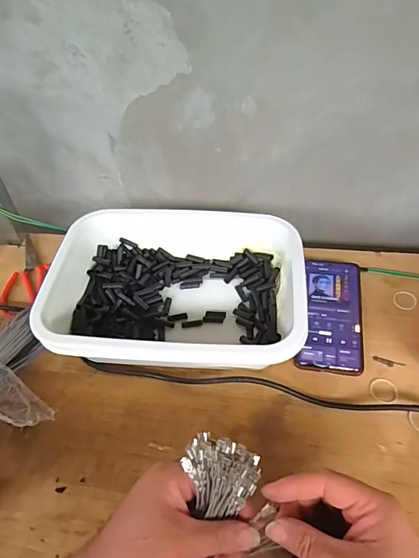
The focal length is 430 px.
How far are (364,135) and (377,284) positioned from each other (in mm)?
195

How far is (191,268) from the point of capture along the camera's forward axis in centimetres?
58.1

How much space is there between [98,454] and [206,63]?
463mm

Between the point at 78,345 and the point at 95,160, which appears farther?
the point at 95,160

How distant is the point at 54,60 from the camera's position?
538 millimetres

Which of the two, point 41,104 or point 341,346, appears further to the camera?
point 41,104

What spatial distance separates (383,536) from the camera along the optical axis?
292mm

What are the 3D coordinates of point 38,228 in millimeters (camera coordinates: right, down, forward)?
(-272, -80, 685)

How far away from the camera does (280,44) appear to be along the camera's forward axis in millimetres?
497

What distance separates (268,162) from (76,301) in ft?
1.049

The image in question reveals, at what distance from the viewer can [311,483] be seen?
32.6cm

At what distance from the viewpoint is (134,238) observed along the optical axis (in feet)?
1.937

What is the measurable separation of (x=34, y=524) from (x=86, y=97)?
0.505m

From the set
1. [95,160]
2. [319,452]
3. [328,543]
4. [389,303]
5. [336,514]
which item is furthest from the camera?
[95,160]

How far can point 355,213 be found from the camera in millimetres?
643

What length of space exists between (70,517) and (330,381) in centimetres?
30.3

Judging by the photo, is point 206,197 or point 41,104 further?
point 206,197

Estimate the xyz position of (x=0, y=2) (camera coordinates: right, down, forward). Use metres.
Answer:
(-0.244, -0.322, 0.500)

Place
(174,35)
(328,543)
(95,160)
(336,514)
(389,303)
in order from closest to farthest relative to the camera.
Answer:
(328,543), (336,514), (174,35), (389,303), (95,160)

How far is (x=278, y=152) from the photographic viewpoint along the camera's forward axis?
0.588 metres

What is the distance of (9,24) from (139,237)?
11.74 inches

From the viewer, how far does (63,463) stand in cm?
44.8

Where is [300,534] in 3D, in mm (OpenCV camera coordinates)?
(66, 186, 313)
